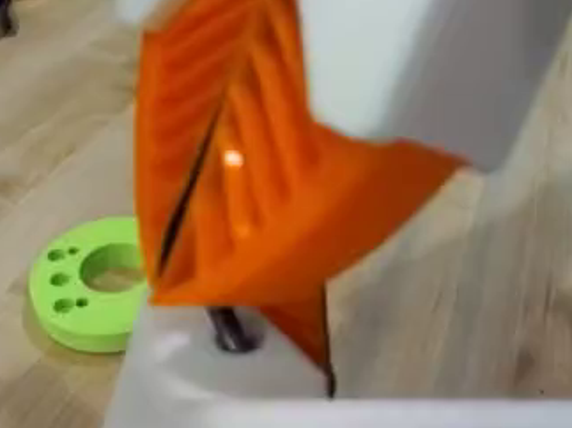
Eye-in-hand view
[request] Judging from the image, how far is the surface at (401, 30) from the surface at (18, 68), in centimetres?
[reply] 53.5 cm
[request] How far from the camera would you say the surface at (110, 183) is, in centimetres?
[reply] 44.7 cm
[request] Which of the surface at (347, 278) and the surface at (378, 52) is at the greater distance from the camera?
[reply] the surface at (347, 278)
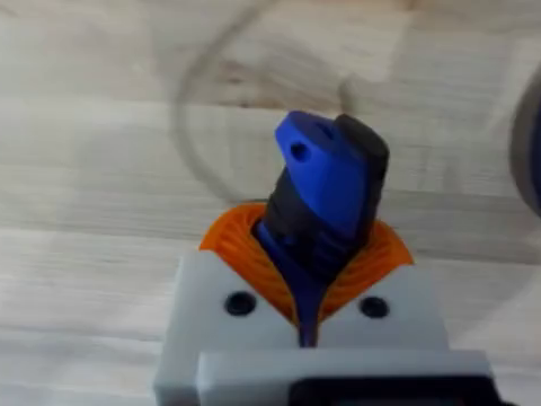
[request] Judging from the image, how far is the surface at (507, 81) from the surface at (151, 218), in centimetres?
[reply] 23.6 cm
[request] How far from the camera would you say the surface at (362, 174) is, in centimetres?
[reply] 16.4 cm
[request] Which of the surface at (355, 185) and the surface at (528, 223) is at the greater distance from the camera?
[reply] the surface at (528, 223)
